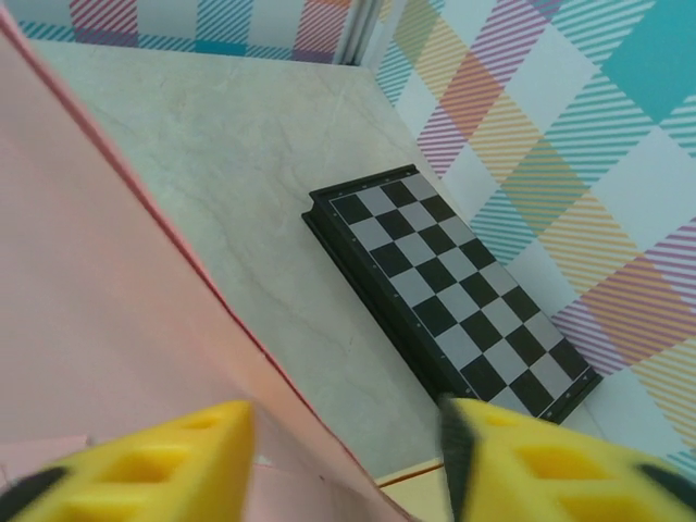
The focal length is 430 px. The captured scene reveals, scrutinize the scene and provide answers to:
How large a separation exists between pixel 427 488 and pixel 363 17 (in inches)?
29.60

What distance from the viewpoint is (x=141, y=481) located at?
2.82 inches

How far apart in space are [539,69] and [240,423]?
0.547 meters

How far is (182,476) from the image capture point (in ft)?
0.201

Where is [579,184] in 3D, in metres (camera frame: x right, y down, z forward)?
(0.264, -0.087, 0.474)

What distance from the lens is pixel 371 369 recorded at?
443 millimetres

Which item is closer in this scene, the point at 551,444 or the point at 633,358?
the point at 551,444

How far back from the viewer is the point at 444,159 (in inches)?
25.85

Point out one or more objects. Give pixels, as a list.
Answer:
- pink sheet (99, 326)

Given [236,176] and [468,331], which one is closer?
[468,331]

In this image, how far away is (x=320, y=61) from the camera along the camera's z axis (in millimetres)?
831

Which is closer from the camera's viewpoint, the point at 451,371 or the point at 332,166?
the point at 451,371

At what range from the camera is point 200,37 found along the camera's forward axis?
0.703m

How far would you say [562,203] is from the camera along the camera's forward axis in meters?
0.495

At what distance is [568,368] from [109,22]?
0.784 meters

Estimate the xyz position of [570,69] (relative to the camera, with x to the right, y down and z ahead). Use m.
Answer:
(0.250, -0.212, 0.465)

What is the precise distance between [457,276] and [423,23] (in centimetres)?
41.9

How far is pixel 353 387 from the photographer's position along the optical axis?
42.5cm
